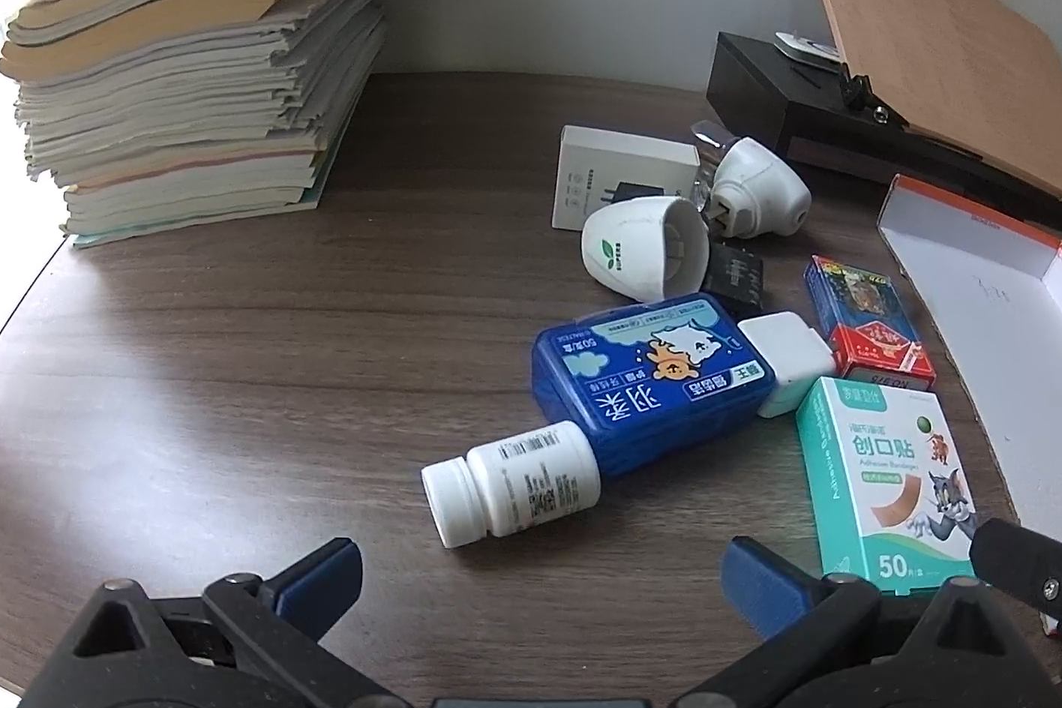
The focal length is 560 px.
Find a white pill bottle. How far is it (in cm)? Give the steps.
Position in the image: (514, 484)
Edges: (431, 511), (594, 457)
Size in the image = √((594 − 431)² + (511 − 457)²) = 172 px
True size ≈ 5.6 cm
Distance = focal length × true size / size in the image = 560 × 5.6 / 172 = 18.2 cm
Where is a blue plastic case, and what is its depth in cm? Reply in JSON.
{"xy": [656, 379], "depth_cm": 20.7}
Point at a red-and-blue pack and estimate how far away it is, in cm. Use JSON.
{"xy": [873, 341], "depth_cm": 25.3}
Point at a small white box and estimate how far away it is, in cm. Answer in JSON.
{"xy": [602, 165], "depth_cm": 27.6}
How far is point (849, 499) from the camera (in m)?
0.184
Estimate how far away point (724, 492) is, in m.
0.216
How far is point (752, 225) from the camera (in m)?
0.303
